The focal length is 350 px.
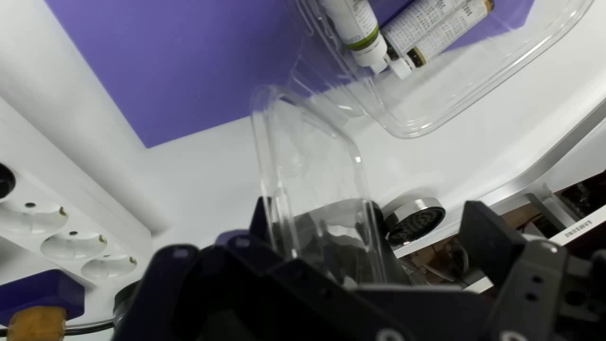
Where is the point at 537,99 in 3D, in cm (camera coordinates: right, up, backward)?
(27.6, 8.7, -41.4)

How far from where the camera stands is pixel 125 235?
27.7 centimetres

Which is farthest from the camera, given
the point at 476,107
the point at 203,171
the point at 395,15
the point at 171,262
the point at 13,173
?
the point at 476,107

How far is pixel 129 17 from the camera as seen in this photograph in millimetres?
191

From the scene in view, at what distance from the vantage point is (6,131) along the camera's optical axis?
18.9cm

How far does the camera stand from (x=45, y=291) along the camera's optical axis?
0.317 metres

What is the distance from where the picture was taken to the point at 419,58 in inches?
10.09

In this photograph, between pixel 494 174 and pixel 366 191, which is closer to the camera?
pixel 366 191

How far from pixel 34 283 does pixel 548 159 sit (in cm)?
67.2

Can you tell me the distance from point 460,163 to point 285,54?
0.318 meters

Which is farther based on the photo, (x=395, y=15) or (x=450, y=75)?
(x=450, y=75)

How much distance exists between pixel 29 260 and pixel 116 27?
0.240 metres

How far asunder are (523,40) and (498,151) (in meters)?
0.189

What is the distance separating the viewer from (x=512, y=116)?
0.421m

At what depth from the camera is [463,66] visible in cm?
32.3

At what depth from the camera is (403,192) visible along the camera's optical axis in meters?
0.465

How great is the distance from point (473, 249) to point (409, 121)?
0.742ft

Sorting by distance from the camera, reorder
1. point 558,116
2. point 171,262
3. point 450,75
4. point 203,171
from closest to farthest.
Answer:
point 171,262
point 203,171
point 450,75
point 558,116

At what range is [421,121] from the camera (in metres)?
0.362

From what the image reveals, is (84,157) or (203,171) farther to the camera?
(203,171)

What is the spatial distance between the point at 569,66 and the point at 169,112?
1.378ft

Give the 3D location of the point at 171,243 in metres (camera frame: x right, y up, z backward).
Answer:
(-0.140, -0.075, -0.363)

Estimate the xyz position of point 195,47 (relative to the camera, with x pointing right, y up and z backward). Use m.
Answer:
(-0.068, 0.078, -0.216)
